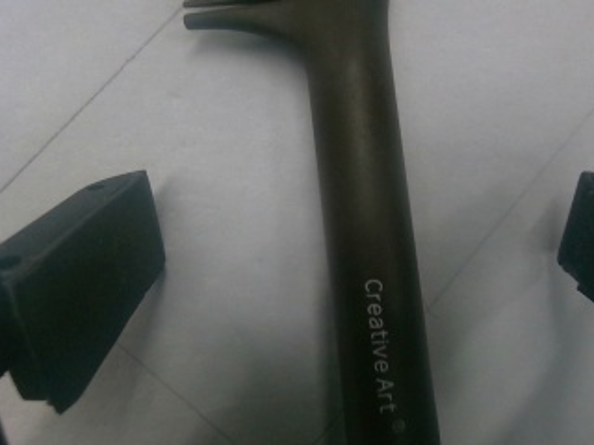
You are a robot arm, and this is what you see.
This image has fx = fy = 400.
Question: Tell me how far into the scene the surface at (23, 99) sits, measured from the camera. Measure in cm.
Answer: 10.0

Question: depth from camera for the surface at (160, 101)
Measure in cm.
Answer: 9.9

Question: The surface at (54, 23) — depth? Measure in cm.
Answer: 10.0

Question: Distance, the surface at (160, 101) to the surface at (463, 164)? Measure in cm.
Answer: 7.5

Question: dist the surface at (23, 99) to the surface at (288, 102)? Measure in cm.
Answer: 6.2

